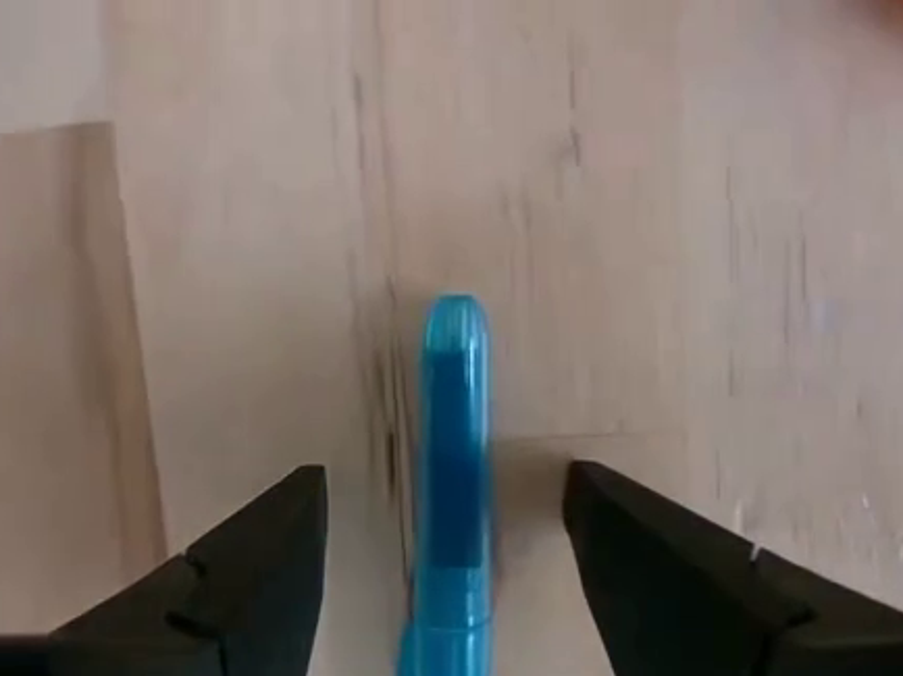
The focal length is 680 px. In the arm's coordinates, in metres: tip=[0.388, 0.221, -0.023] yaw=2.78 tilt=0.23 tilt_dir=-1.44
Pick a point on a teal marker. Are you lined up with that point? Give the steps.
Teal marker: at (452, 479)
Going straight down, the gripper lands at: (453, 491)
Error right in the image ≈ 0.000 m
Error up in the image ≈ 0.005 m
Image right, in the arm's axes = (cos(yaw), sin(yaw)) = (cos(2.78), sin(2.78)) = (-0.935, 0.354)
Image up, in the arm's axes = (-sin(yaw), cos(yaw)) = (-0.354, -0.935)
Move = error right × image right + error up × image up = 0.000 × (-0.935, 0.354) + 0.005 × (-0.354, -0.935) = (-0.002, -0.005) m
Target = tip + move = (0.388, 0.221) + (-0.002, -0.005) = (0.386, 0.216) m
Length of the move = √((-0.002)² + (-0.005)²) = 0.005 m
Lined up (within 0.02 m)? 0.005 < 0.02, so yes
